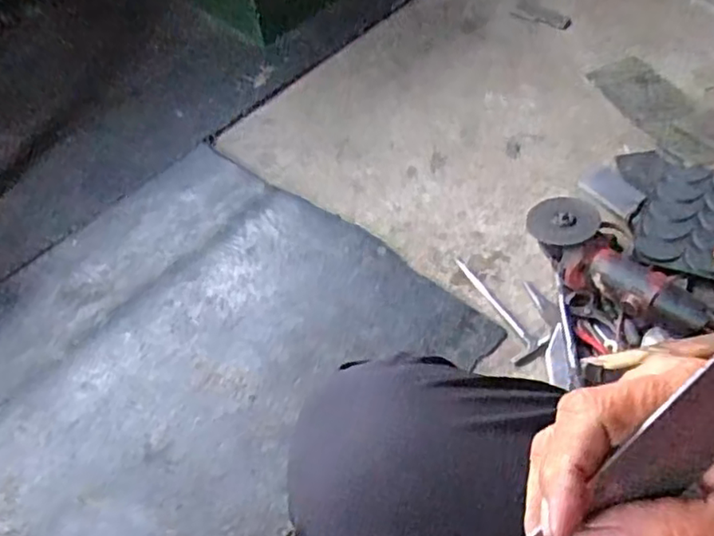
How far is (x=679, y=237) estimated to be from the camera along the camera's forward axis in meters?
0.860

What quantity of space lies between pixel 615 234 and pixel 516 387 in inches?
25.56

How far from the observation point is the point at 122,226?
0.990 metres

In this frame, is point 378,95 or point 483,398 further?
point 378,95

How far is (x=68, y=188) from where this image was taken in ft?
3.373

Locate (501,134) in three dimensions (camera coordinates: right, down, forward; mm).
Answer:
(239, -218, 1079)

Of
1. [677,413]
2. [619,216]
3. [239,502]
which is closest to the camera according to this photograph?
[677,413]

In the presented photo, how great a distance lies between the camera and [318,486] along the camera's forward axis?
312 mm

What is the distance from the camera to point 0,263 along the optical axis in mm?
995

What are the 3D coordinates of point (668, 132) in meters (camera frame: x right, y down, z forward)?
(0.481, -0.207, 1.004)

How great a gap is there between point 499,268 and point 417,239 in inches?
5.06

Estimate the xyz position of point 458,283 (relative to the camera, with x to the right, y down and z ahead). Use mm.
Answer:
(145, 24, 913)

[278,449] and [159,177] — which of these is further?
[159,177]

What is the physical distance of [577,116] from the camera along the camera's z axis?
1.070m

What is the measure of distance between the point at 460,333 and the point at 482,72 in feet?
1.675

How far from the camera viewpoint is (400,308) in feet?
2.858

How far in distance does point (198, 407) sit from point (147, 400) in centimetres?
7.0

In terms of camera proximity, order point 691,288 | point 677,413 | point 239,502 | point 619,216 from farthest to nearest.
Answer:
1. point 619,216
2. point 691,288
3. point 239,502
4. point 677,413

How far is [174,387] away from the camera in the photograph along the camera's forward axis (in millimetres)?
820

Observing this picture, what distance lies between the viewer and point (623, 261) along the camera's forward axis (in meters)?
0.836

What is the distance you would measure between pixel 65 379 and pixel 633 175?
85.9cm

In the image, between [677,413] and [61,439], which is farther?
[61,439]

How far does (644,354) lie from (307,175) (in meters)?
0.576
